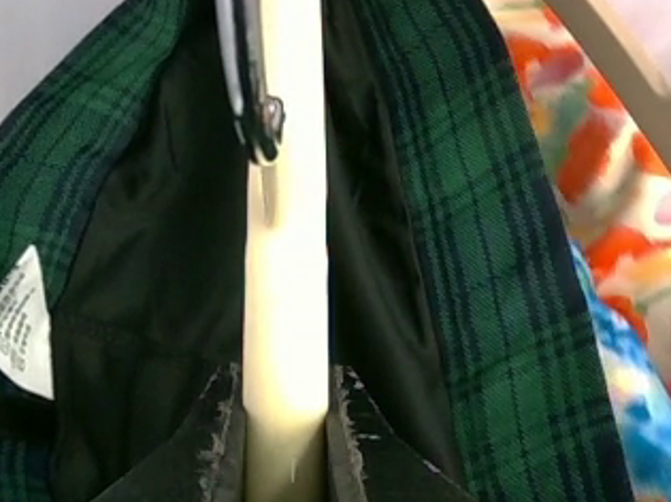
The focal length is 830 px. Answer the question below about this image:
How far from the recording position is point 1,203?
0.627ft

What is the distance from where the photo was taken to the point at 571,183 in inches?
16.01

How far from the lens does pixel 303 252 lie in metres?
0.129

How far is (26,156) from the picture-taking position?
0.197 meters

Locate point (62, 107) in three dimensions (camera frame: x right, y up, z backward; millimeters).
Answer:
(-68, 36, -203)

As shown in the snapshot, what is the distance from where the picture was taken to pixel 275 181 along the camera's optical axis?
0.436ft

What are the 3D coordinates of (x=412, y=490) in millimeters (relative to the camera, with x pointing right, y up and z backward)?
(8, -25, -88)

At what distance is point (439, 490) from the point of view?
0.290ft

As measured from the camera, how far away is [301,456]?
11.6cm

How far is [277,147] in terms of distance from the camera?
0.133 m

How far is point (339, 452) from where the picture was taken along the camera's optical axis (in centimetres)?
10.2

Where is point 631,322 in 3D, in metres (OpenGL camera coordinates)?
(0.130, -0.031, -0.372)
